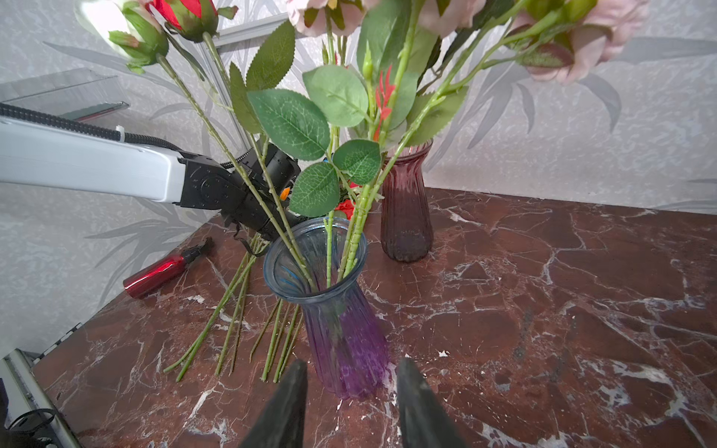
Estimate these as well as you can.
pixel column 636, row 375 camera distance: 30.6 cm
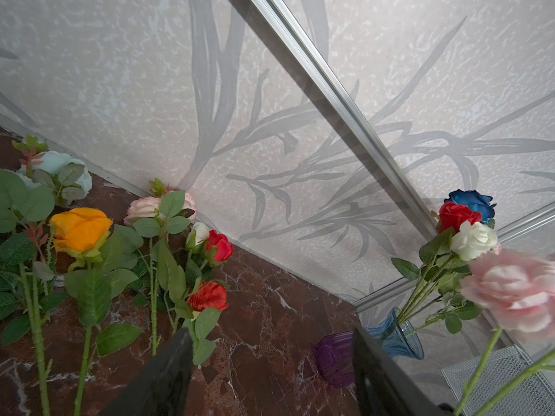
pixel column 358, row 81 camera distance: 41.5 cm
